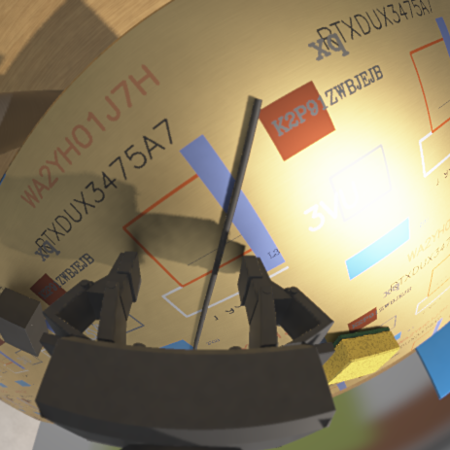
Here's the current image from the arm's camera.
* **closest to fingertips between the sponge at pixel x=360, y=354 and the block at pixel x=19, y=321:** block
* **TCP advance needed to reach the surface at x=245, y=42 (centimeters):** 1
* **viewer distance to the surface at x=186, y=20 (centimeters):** 8
